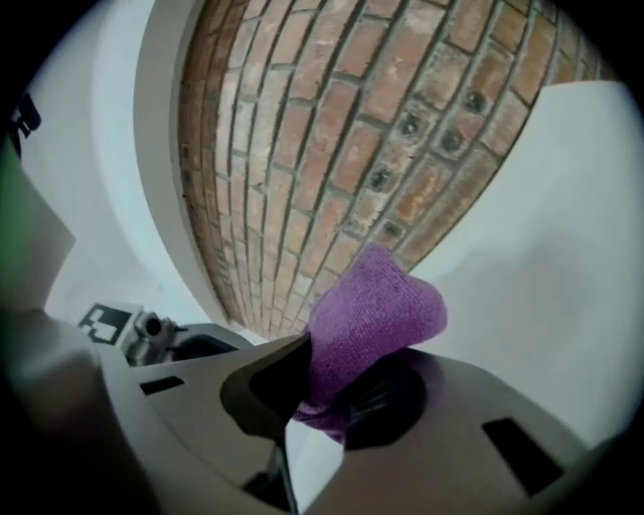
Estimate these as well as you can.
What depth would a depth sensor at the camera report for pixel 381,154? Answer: 0.197 m
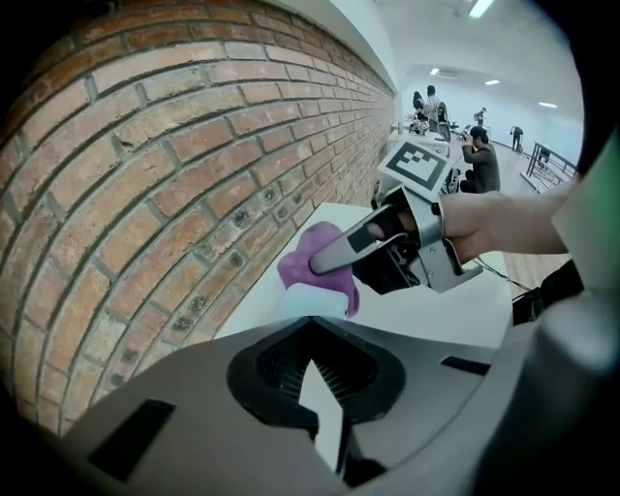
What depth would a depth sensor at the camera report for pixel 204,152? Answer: 0.198 m
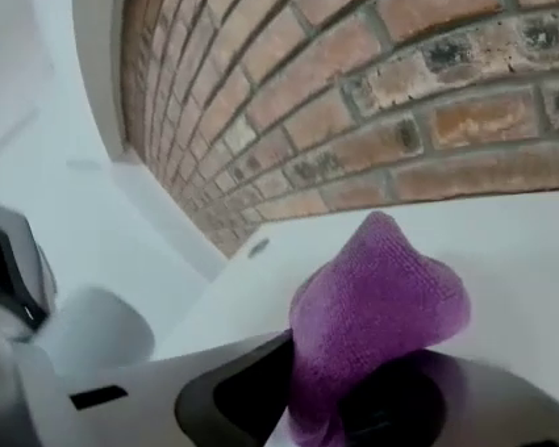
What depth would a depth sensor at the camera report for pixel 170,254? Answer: 1.164 m
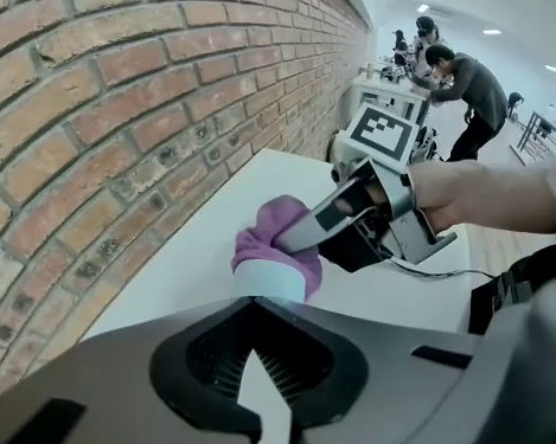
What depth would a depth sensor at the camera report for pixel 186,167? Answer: 0.329 m
